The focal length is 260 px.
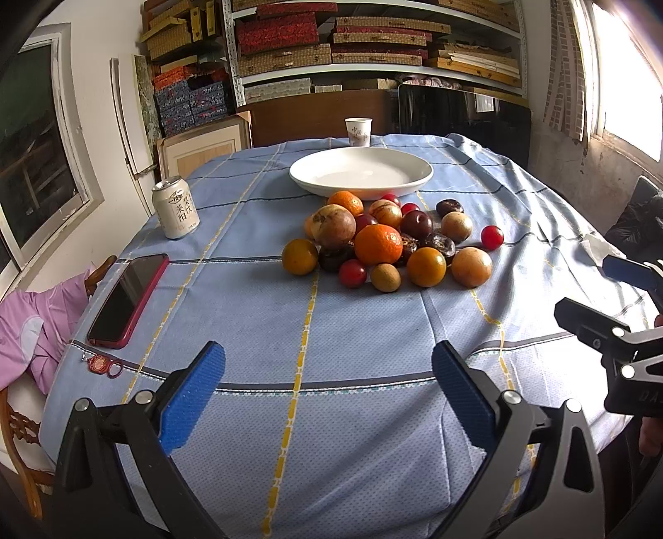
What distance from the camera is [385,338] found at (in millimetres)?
189

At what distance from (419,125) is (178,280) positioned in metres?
1.43

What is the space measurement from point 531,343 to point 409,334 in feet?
0.36

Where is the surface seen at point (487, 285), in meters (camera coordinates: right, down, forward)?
(0.167, 0.012, 0.229)

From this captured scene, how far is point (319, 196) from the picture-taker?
408 millimetres

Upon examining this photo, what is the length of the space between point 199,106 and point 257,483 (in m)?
1.80

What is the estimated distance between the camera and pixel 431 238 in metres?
0.26

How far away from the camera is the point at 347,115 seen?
4.131 feet

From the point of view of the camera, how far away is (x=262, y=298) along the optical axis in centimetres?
24.4

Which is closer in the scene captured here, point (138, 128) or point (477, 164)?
point (477, 164)

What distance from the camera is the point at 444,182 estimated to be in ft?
1.44

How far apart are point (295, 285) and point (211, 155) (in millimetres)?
1421

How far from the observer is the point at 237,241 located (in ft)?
1.08

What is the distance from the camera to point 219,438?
0.13 meters

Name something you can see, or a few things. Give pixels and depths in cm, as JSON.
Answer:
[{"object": "empty white plate", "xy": [361, 172], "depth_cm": 47.1}]

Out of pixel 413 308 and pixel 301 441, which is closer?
pixel 301 441

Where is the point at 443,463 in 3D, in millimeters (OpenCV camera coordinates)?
(64, 105, 101)

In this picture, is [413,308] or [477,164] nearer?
[413,308]
